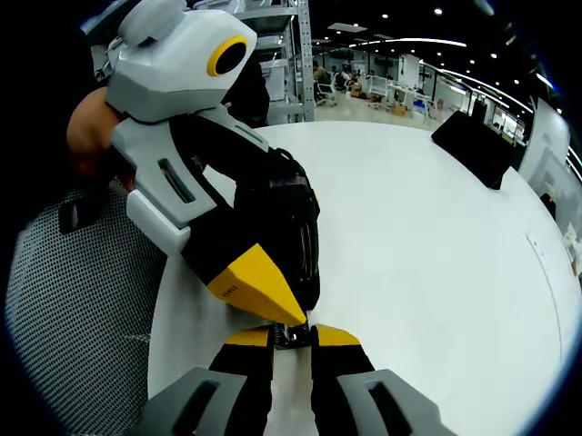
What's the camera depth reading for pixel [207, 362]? 4.2 in.
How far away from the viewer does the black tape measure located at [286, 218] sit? 3.8 in.
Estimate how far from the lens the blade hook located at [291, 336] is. 4.5 in.
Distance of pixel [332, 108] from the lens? 100.6 in.
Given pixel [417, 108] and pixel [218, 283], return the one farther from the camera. Pixel [417, 108].
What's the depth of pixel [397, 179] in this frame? 9.7 in.
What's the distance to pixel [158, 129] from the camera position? 2.8 in.
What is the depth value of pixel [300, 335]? 4.5 in.
